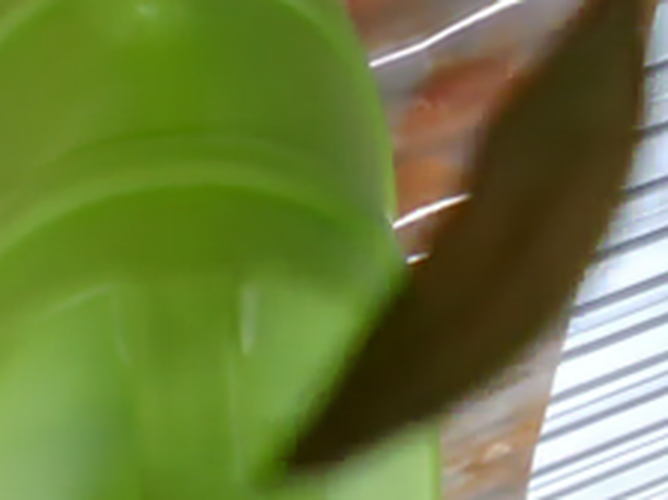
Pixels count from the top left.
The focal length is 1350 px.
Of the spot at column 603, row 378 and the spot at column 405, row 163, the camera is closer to the spot at column 405, row 163.
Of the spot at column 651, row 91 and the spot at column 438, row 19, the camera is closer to the spot at column 438, row 19.
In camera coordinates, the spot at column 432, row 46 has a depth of 0.493 m.
